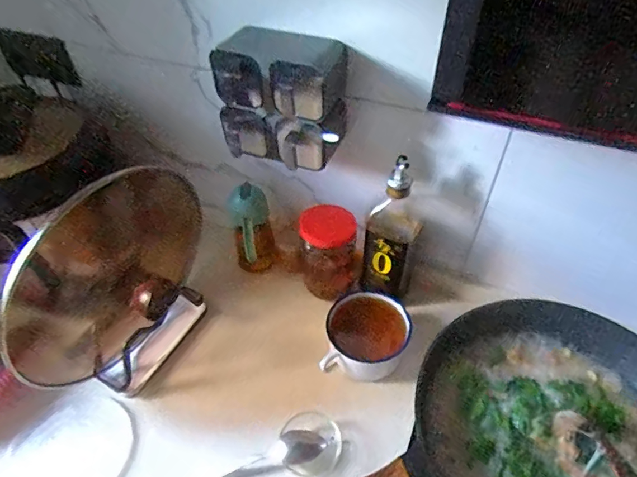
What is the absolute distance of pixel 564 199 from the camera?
2.253 ft

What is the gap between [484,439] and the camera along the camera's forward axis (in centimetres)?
52.3

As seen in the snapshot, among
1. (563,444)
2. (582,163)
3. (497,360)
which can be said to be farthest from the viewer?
(582,163)

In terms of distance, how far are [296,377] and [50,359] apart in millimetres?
385

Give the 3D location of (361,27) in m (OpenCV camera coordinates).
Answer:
(0.086, -0.425, 0.886)

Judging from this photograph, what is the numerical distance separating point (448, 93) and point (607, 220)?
391mm

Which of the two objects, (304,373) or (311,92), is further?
(304,373)

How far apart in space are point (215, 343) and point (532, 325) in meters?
0.529

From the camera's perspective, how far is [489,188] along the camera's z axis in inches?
26.50

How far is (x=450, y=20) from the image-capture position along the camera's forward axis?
0.466 meters

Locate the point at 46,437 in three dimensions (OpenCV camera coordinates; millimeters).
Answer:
(-430, 315, 689)

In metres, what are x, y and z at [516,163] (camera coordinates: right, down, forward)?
(0.297, -0.113, 0.648)

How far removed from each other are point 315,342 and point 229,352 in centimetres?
15.8

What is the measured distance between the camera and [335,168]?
840 mm

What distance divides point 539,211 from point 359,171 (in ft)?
1.099

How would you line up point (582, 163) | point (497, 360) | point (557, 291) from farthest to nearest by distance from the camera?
point (557, 291), point (582, 163), point (497, 360)

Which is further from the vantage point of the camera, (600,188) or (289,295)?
(289,295)

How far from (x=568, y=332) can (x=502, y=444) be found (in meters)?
0.202

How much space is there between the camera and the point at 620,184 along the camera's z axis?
0.669m

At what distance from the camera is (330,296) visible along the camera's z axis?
789mm

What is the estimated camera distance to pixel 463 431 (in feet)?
1.723

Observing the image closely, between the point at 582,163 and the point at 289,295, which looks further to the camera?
the point at 289,295

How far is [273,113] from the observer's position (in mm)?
609
